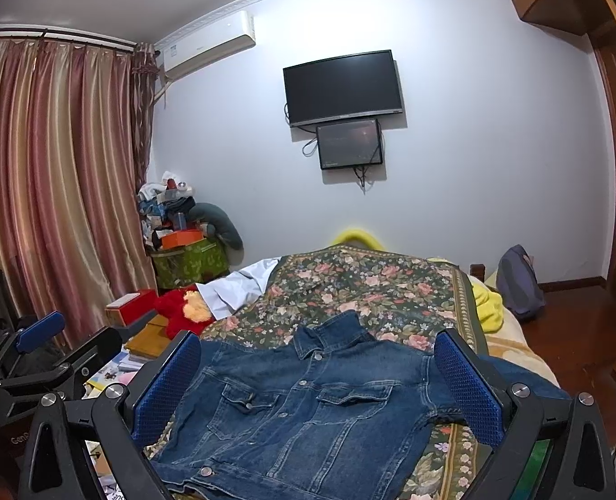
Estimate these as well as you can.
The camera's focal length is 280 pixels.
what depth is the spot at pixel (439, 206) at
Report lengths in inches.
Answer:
~64.7 in
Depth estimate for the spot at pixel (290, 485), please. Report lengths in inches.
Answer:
~9.1 in
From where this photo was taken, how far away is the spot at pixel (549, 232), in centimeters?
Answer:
~140.5 cm
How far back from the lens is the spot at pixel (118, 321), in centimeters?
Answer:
~110.5 cm
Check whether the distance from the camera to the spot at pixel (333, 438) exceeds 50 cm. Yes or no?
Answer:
No
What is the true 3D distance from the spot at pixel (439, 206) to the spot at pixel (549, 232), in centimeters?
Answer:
~90.1 cm
